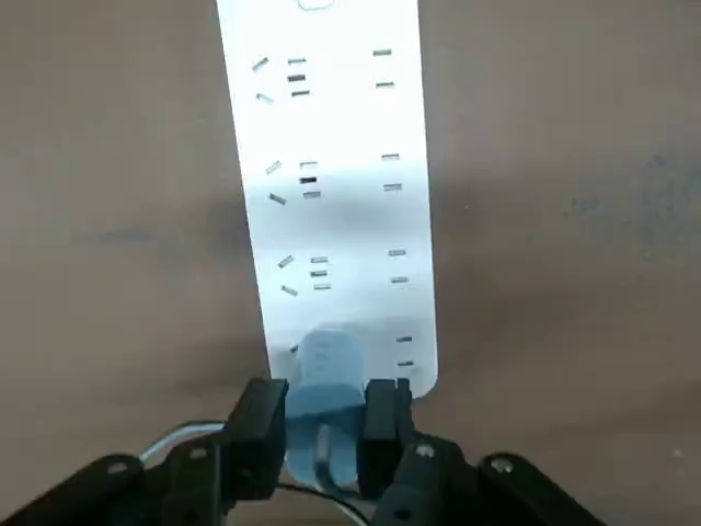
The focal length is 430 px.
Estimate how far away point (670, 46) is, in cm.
19.1
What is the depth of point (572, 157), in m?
0.202
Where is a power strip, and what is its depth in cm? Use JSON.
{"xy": [324, 71], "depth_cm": 17.5}
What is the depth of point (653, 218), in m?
0.209
